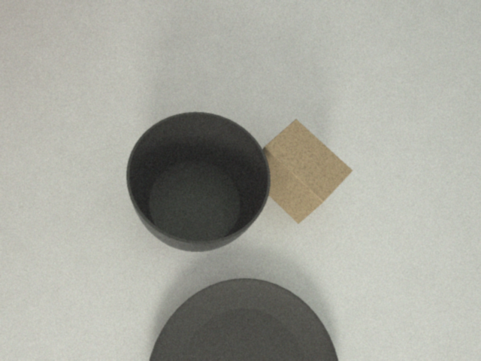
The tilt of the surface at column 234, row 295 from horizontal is 20 deg.
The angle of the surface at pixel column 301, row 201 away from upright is 0 deg.
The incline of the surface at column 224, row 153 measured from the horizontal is 76 deg.
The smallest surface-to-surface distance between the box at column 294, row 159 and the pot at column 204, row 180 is 8 mm.
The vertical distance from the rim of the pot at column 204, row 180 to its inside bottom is 76 mm.
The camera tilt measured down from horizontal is 65 deg.
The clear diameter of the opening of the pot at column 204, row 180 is 121 mm.
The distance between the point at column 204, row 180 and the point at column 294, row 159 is 104 mm.
